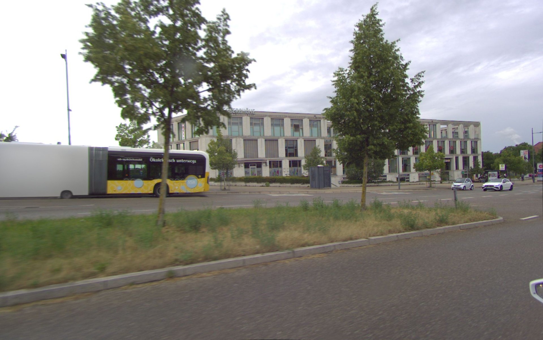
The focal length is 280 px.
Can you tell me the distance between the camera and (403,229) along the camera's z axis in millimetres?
6779

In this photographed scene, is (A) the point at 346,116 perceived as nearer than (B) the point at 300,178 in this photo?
Yes

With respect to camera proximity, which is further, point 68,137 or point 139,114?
point 68,137

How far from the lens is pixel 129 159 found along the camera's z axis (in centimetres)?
1901

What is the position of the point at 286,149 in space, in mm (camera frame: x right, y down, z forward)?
(2555, -4371, 55459)

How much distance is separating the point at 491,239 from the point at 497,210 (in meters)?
6.36

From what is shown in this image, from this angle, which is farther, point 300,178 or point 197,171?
point 300,178

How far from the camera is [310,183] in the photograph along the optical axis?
35.7 meters

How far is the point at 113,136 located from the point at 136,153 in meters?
4.58

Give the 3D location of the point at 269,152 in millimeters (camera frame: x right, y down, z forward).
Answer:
(-886, -3701, 54026)

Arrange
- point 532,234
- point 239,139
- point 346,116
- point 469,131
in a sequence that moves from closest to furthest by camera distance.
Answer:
point 532,234 < point 346,116 < point 239,139 < point 469,131

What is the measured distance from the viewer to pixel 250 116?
52701 mm

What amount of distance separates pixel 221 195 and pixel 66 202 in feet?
30.9

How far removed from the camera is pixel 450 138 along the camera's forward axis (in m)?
73.3

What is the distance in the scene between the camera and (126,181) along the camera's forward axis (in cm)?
1894

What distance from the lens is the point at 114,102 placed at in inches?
247

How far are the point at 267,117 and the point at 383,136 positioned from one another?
149 ft

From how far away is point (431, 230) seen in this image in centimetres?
713

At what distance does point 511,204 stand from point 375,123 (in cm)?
863

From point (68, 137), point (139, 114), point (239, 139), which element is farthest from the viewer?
point (239, 139)

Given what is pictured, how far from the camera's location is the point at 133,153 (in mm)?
19209

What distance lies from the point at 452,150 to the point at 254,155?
5502cm

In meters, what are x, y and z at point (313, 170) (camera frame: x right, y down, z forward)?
(4.94, -0.17, 34.73)
